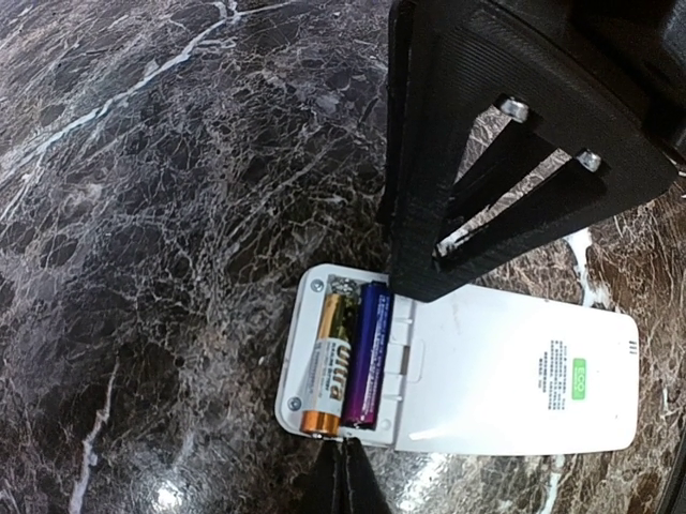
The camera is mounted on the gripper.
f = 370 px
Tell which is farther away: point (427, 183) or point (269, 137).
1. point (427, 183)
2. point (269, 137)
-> 2
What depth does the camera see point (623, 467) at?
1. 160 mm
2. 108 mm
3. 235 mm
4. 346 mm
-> 2
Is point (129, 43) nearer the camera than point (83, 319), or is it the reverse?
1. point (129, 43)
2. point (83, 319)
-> 2
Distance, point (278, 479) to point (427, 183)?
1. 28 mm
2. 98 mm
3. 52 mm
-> 2
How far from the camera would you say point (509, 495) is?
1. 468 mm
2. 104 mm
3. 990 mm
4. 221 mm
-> 2
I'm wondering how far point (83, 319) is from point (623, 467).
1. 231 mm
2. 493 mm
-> 1
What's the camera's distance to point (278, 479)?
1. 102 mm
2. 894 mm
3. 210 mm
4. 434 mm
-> 1
